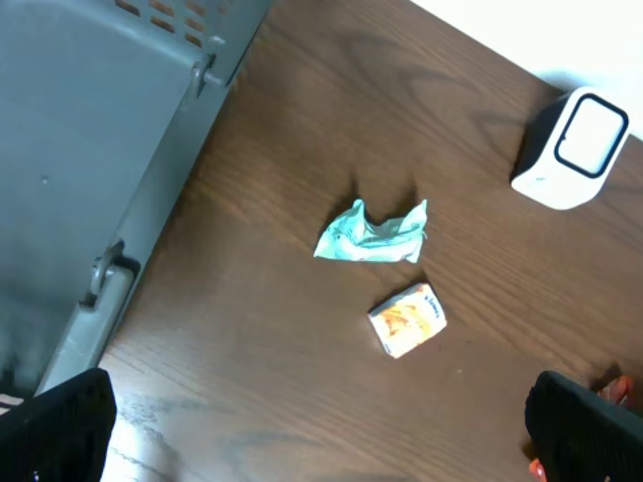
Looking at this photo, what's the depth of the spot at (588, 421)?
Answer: 7.6cm
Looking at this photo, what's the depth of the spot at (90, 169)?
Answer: 44.6cm
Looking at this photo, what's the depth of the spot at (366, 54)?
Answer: 54.7cm
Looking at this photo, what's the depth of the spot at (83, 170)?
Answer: 44.4cm
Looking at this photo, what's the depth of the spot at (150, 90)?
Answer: 47.1cm
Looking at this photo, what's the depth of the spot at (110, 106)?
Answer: 45.9cm
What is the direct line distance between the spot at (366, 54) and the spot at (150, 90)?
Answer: 26.4cm
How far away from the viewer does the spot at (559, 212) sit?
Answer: 58.2cm
